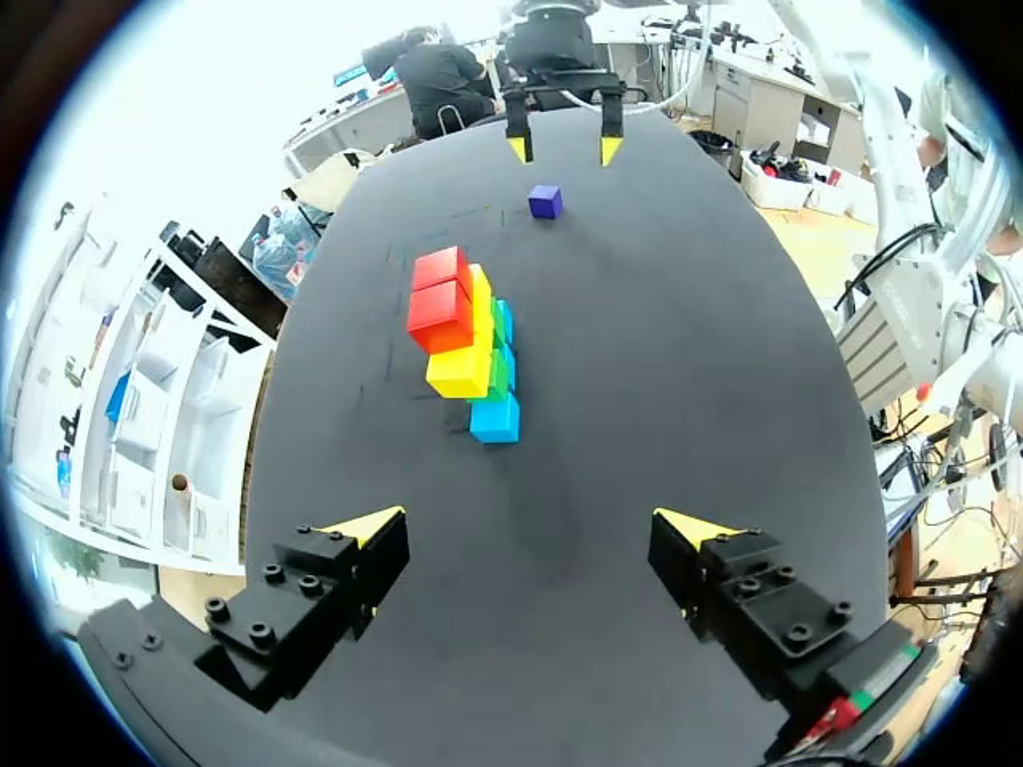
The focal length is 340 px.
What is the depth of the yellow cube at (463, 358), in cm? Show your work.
Actual size ≈ 3.9 cm
Edge pixels: (429, 358), (491, 358)
Apparent size = 491 − 429 = 62 px
Distance from the camera = focal length × actual size ÷ apparent size = 340 × 3.9 ÷ 62 = 21.4 cm
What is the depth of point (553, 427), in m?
0.263
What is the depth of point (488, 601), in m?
0.214
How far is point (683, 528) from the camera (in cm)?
8.7
